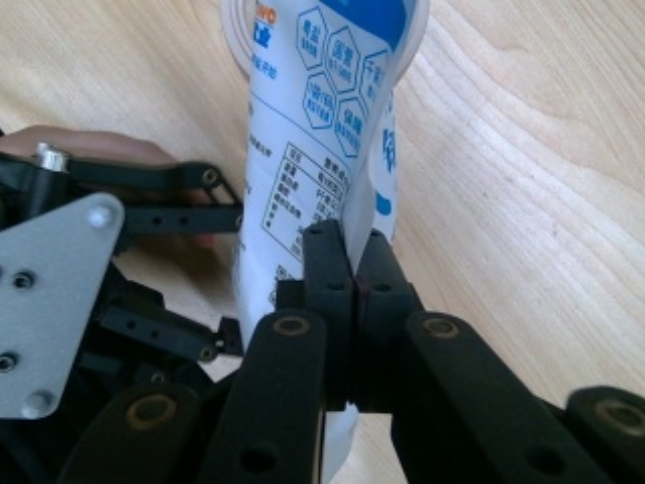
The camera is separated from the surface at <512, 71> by 26 cm.
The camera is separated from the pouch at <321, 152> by 11 cm.
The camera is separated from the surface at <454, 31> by 26 cm.
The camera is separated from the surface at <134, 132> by 26 cm.
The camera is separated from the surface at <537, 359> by 27 cm.
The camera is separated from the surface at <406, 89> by 26 cm.
